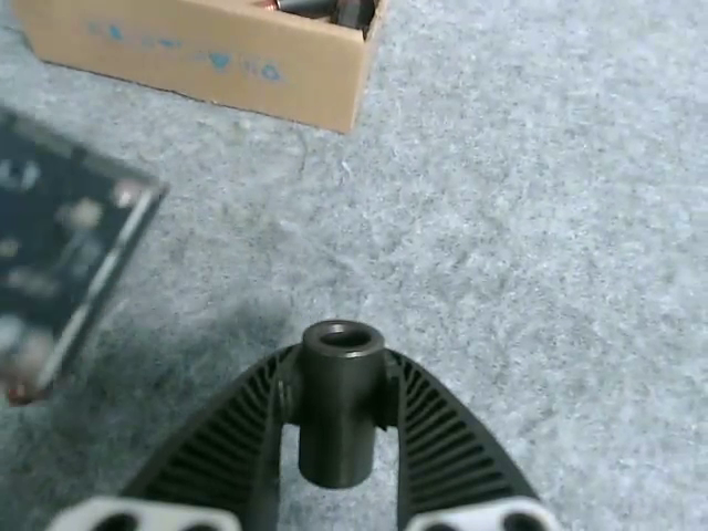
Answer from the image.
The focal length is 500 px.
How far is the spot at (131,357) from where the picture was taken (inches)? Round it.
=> 7 in
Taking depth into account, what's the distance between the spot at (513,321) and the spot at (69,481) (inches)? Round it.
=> 6 in
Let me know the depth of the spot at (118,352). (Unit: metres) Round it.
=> 0.17 m
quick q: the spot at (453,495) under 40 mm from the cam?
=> No
